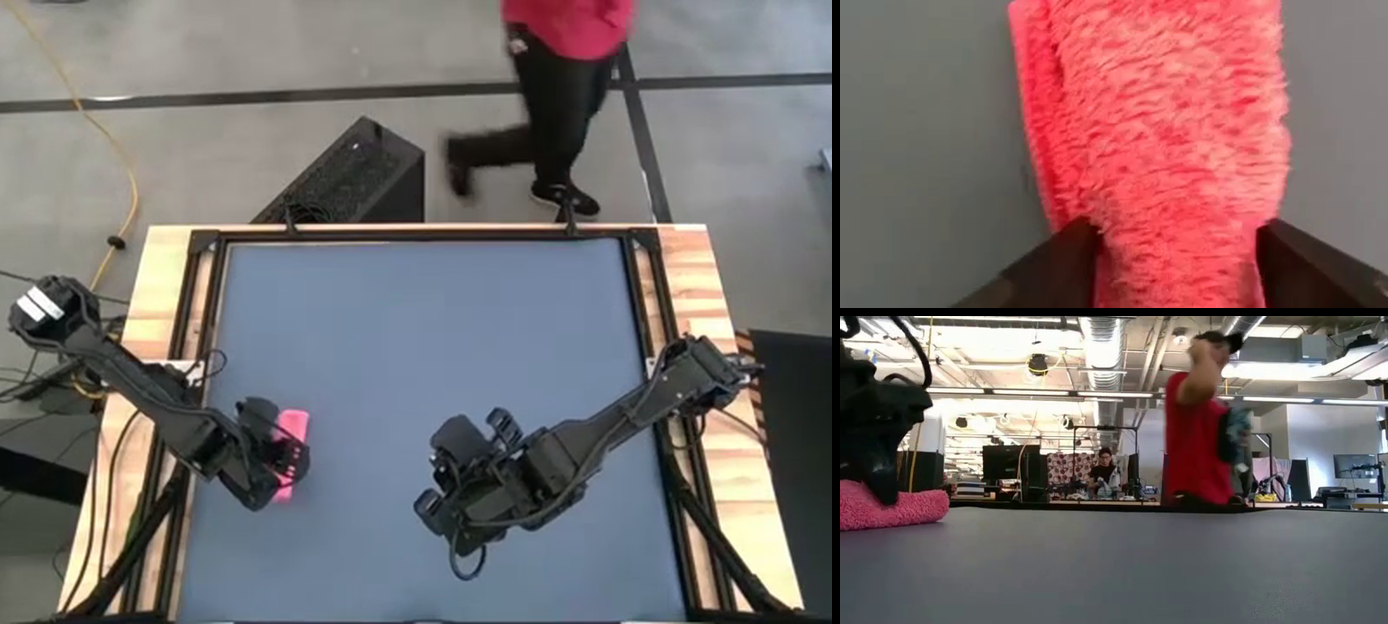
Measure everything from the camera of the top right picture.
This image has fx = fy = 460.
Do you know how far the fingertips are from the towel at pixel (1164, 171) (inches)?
roughly 0.9 inches
